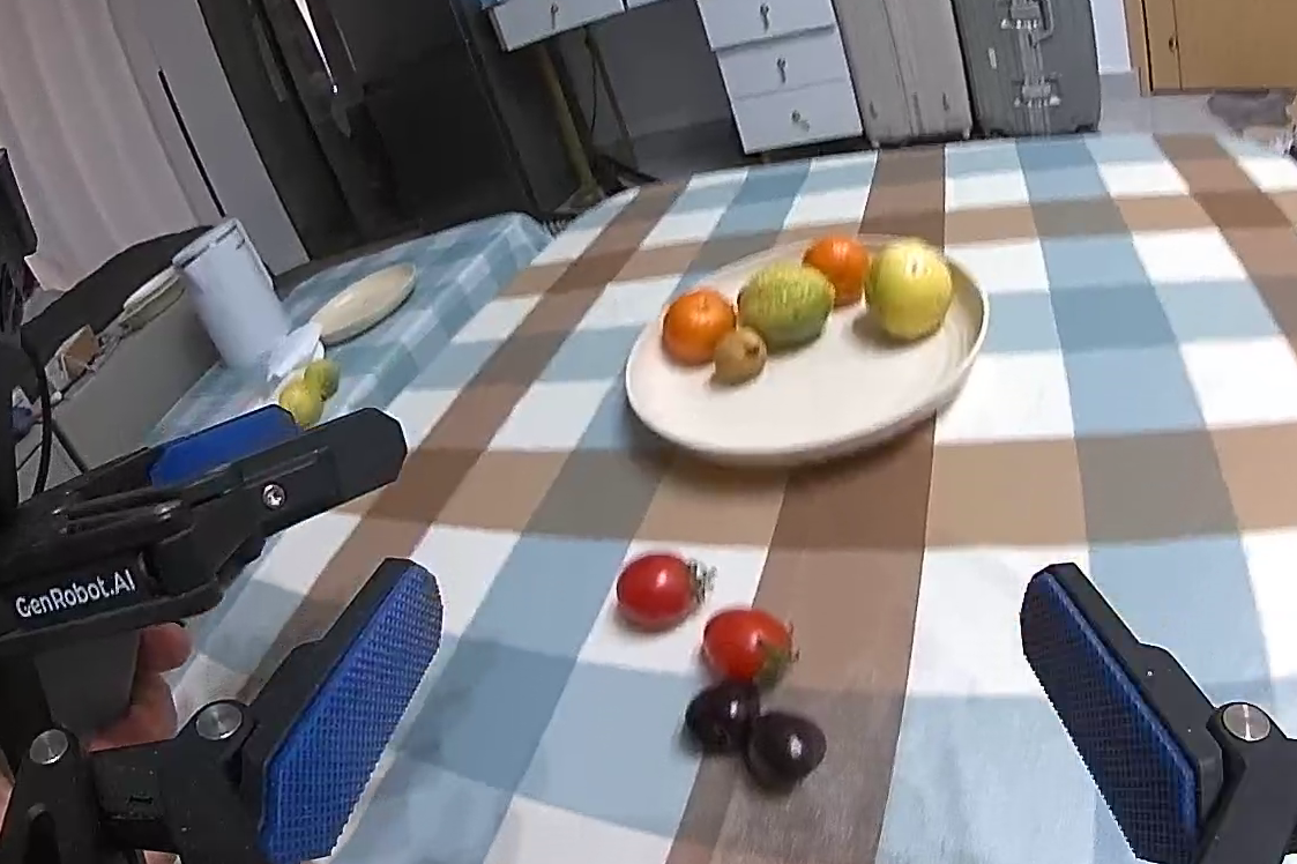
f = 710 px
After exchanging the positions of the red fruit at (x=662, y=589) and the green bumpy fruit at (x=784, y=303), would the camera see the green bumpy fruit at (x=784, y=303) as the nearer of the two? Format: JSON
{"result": "yes"}

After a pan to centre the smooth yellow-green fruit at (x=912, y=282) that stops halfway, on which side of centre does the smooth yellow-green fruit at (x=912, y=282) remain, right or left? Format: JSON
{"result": "right"}

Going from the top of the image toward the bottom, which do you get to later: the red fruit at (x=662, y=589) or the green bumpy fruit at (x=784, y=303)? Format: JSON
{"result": "the red fruit"}

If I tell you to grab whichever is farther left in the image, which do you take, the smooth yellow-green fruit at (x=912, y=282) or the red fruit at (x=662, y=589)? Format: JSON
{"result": "the red fruit"}

